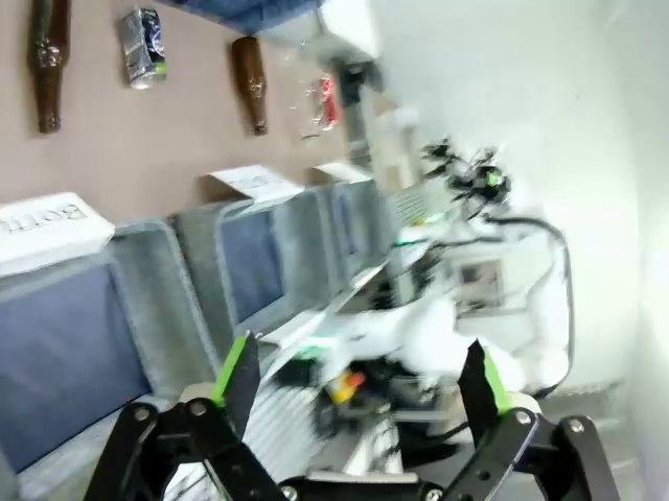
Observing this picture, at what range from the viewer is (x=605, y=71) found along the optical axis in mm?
2643

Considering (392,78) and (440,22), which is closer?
(440,22)

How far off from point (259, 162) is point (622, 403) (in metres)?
4.588

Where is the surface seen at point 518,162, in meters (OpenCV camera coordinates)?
(1.779, -0.906, 3.290)

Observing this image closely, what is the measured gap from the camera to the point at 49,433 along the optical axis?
0.281 metres

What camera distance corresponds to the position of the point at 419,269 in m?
2.320

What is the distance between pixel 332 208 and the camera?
74.7 centimetres

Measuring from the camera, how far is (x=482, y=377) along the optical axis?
0.402 feet

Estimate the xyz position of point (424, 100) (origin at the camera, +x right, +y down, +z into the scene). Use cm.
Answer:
(89.6, -154.5, 348.0)

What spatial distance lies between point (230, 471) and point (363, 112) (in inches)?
75.73

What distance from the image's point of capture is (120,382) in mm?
384

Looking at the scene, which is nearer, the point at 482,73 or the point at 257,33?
the point at 257,33

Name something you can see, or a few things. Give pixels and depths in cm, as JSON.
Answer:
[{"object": "dark can", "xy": [141, 46], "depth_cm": 40.2}, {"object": "red can", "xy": [328, 100], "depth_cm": 94.2}]

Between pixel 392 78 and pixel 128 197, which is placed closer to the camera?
pixel 128 197

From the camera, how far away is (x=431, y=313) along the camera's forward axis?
0.885 metres

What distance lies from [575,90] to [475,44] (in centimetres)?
107.2

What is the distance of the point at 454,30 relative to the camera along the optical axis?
309.4cm

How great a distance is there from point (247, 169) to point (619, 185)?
148.83 inches
